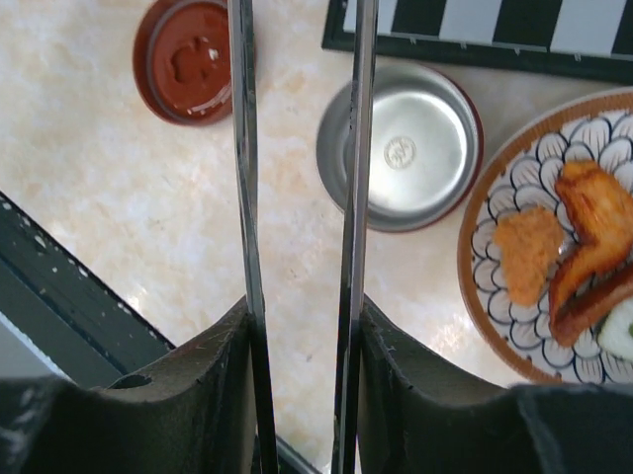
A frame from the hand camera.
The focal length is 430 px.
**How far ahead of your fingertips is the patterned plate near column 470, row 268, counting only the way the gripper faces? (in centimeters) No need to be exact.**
That'd be 10cm.

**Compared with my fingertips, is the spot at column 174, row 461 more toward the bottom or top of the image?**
The spot at column 174, row 461 is nearer the bottom of the image than the fingertips.

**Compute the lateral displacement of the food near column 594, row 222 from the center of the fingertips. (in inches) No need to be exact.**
I'd say 7in to the right.

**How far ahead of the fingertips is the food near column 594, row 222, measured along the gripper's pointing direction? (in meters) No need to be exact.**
0.11m or so.

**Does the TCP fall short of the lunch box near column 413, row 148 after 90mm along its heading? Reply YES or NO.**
YES

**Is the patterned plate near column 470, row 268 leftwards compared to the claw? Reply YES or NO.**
NO

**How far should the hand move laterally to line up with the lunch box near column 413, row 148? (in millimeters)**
About 78mm to the right, I think.

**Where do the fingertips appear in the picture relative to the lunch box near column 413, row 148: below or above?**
The fingertips appear below the lunch box near column 413, row 148 in the picture.

